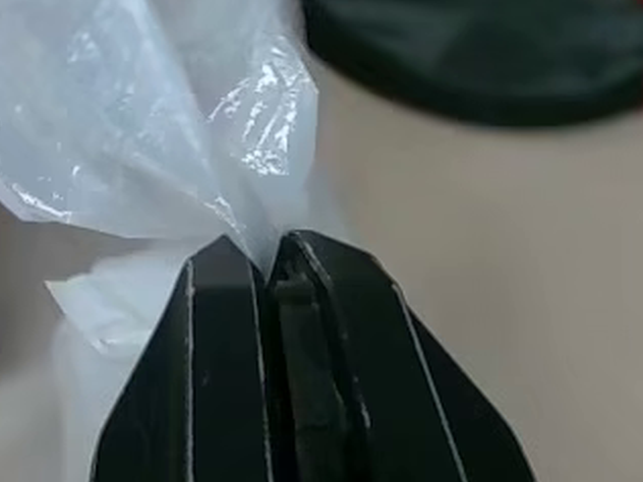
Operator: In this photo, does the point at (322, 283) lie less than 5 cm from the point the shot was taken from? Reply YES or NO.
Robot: NO.
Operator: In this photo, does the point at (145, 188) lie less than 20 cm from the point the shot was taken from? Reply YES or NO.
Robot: YES.
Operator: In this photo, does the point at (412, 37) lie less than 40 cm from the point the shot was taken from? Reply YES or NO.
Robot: YES.
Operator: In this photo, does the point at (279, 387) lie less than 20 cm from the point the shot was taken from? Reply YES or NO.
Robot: YES.
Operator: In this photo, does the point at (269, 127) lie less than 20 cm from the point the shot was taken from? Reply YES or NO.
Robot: YES.
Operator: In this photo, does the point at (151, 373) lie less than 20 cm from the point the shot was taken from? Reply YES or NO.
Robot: YES.
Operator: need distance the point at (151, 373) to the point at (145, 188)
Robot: Around 4.5 cm.
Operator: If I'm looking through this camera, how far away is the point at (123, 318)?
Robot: Around 11.0 cm.
